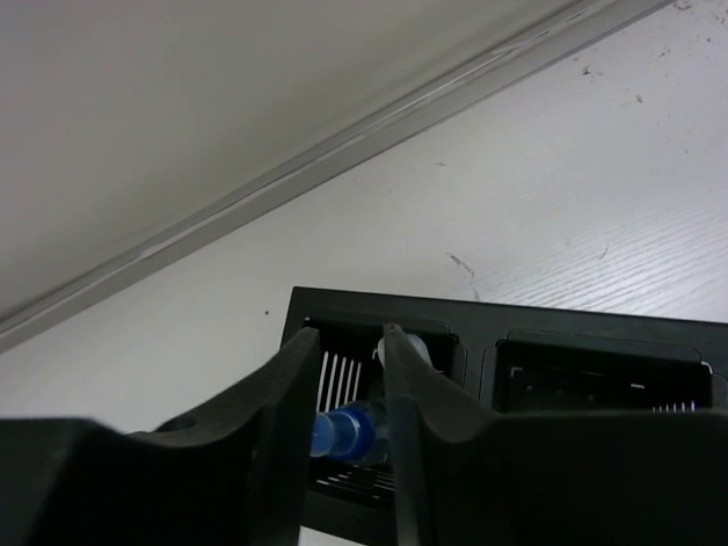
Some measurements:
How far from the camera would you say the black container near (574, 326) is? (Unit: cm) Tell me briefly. The camera is separated from the black container near (574, 326) by 18.1 cm.
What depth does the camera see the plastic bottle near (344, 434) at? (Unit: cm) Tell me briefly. Measured from the camera, the plastic bottle near (344, 434) is 18.8 cm away.
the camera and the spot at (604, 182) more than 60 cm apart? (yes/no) No.
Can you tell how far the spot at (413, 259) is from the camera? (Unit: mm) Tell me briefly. The spot at (413, 259) has a depth from the camera of 354 mm.
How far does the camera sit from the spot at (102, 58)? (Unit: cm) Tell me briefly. Measured from the camera, the spot at (102, 58) is 28.7 cm away.
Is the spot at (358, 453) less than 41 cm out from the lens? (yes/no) Yes.
